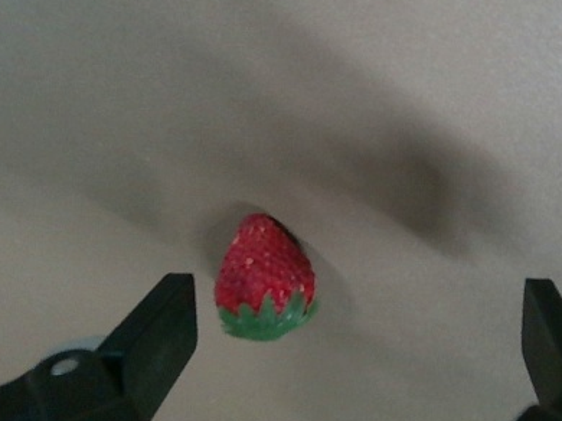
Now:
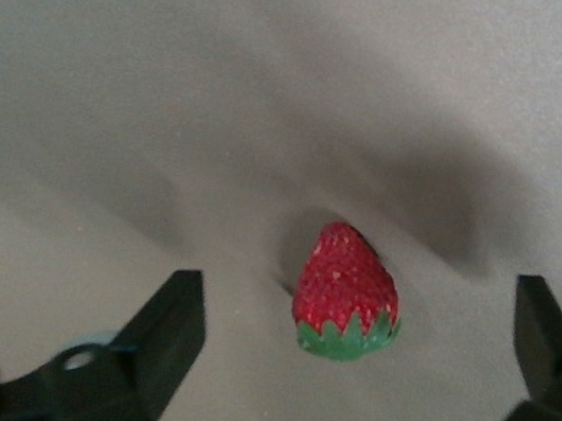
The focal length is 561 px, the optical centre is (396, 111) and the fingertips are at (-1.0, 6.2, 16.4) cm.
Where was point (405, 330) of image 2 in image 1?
[326, 309]
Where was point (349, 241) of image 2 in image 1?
[264, 230]
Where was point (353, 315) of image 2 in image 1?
[266, 297]
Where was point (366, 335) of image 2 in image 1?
[281, 314]
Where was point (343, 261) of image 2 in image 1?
[257, 248]
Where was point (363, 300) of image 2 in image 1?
[276, 282]
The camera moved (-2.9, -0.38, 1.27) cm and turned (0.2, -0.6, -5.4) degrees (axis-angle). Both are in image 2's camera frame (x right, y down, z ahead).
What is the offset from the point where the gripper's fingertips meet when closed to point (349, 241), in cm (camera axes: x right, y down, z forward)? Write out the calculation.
In image 1: (264, 230)
Lens distortion: small
With the camera's turn undone = (264, 230) rotated by (-0.2, 0.6, 5.4) degrees = (259, 219)
Parallax in x = 259 - 349 = -90 px
Pixels from centre = 259 - 396 = -137 px
Depth = (focal length × move right - pixels from centre × move ahead) / parallax = (561 × (-2.9) - (-137) × 1.27) / (-90) = (-1626.9 - (-173.99)) / (-90) = -1452.91 / (-90) = 16.1 cm
Right of the camera = (x - centre x) × depth / focal length = (349 - 396) × 16.1 / 561 = -1.3 cm
Down from the camera = (y - centre y) × depth / focal length = (241 - 111) × 16.1 / 561 = 3.7 cm
From the fingertips = (right, down, depth) - fingertips = (-1.3, 3.7, 16.1) - (-1.0, 6.2, 16.4) = (-0.3, -2.5, -0.3) cm
Between the fingers? no
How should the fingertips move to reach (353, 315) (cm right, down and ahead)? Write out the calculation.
In image 1: (266, 297)
Lens distortion: small
With the camera's turn undone = (266, 297) rotated by (-0.2, 0.6, 5.4) degrees = (255, 286)
Parallax in x = 255 - 353 = -98 px
Pixels from centre = 255 - 396 = -141 px
Depth = (focal length × move right - pixels from centre × move ahead) / parallax = (561 × (-2.9) - (-141) × 1.27) / (-98) = (-1626.9 - (-179.07)) / (-98) = -1447.83 / (-98) = 14.8 cm
Right of the camera = (x - centre x) × depth / focal length = (353 - 396) × 14.8 / 561 = -1.1 cm
Down from the camera = (y - centre y) × depth / focal length = (315 - 111) × 14.8 / 561 = 5.4 cm
From the fingertips = (right, down, depth) - fingertips = (-1.1, 5.4, 14.8) - (-1.0, 6.2, 16.4) = (-0.1, -0.8, -1.6) cm
Between the fingers? yes
